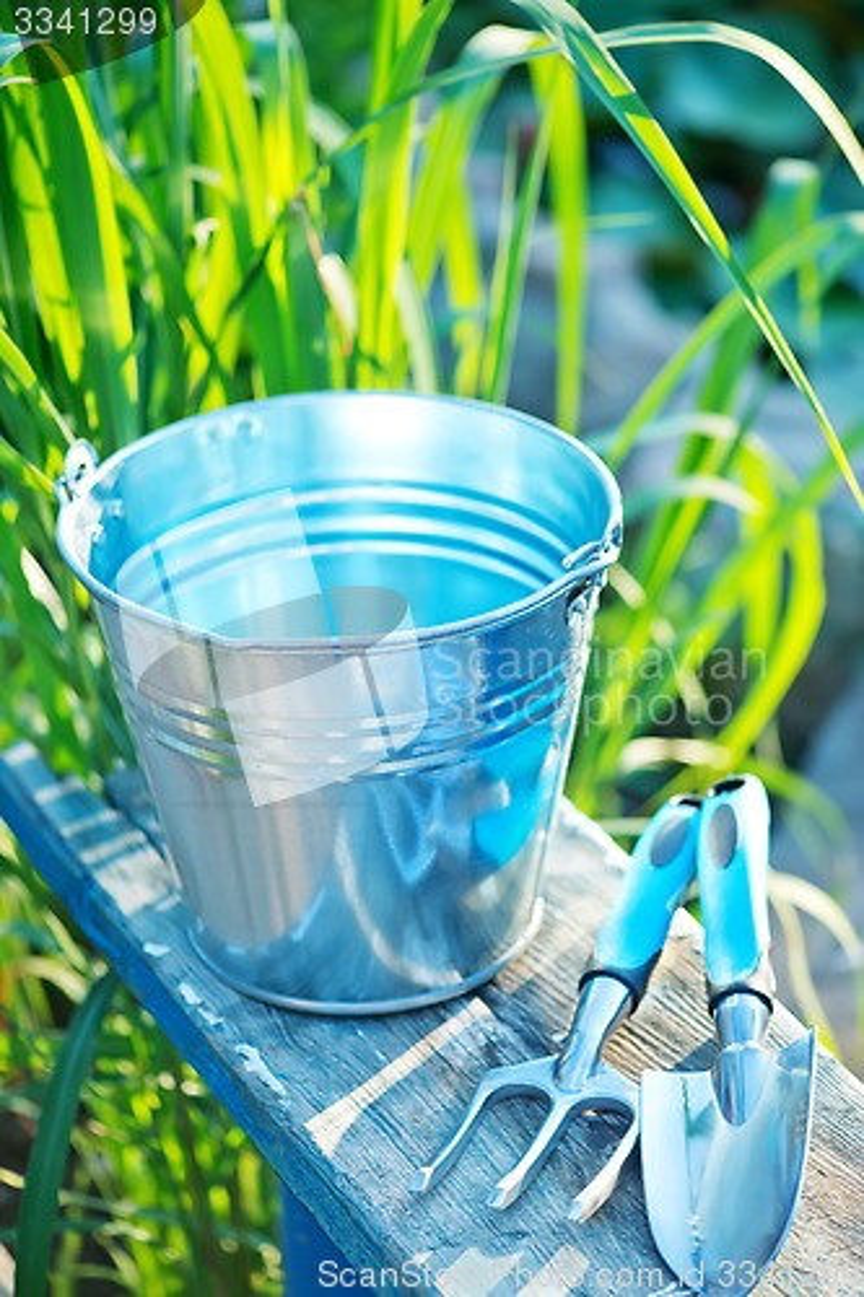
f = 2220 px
Could you work out the distance between the blue tool handle at pixel (735, 888) and the garden tool at pixel (592, 1020)?
A) 88 mm
B) 167 mm
A) 88 mm
Quick check: how far is the bucket rim at pixel (356, 644) from the rake tine at pixel (455, 1140)?
A) 230 mm
B) 38 mm
C) 70 mm
D) 127 mm
A) 230 mm
Distance between the surface at (58, 810) and the surface at (182, 1005) please
A) 112 mm
B) 62 mm
C) 203 mm
D) 367 mm
C) 203 mm
How far off is the rake tine at pixel (455, 1140) from whoever took this picture?
A) 3485 mm
B) 6574 mm
C) 979 mm
D) 1847 mm
C) 979 mm
